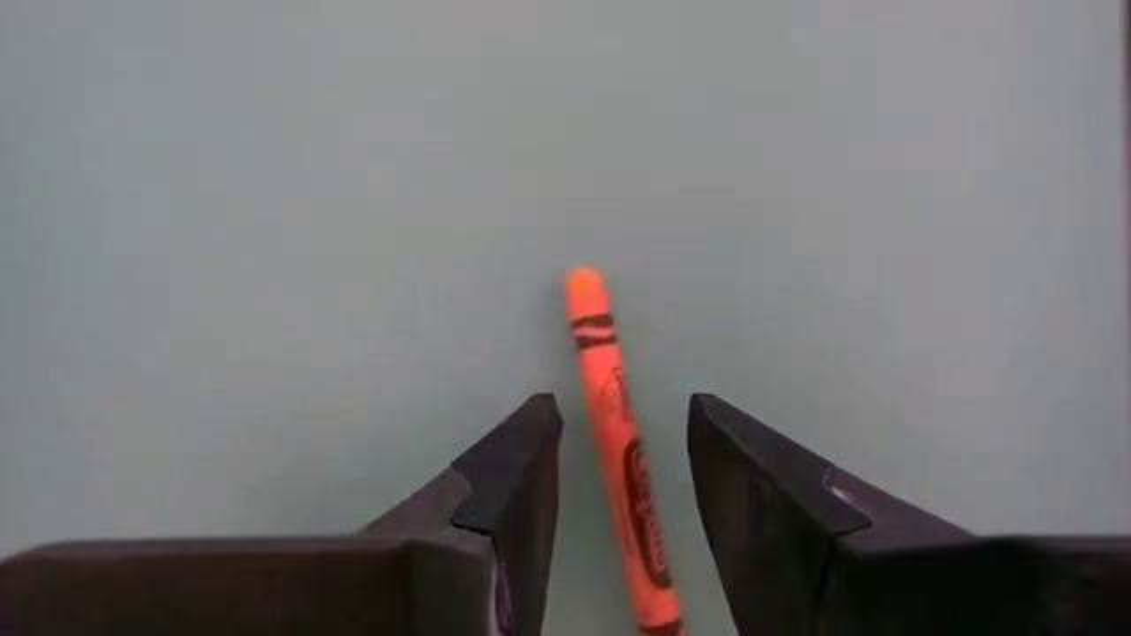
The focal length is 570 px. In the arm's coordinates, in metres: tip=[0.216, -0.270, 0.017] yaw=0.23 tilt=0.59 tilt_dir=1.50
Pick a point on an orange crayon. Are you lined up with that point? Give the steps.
Orange crayon: at (587, 299)
Spot straight below the gripper: (623, 422)
Offset right in the image ~ -0.009 m
Offset up in the image ~ 0.022 m
Image right, in the arm's axes = (cos(yaw), sin(yaw)) = (cos(0.23), sin(0.23)) = (0.974, 0.228)
Image up, in the arm's axes = (-sin(yaw), cos(yaw)) = (-0.228, 0.974)
Move = offset right * image right + offset up * image up = -0.009 * (0.974, 0.228) + 0.022 * (-0.228, 0.974) = (-0.014, 0.019) m
Target = tip + move = (0.216, -0.270) + (-0.014, 0.019) = (0.202, -0.251) m
Distance to move = sqrt((-0.014)**2 + 0.019**2) = 0.024 m
Lined up (within 0.02 m)? 0.024 >= 0.02, so no
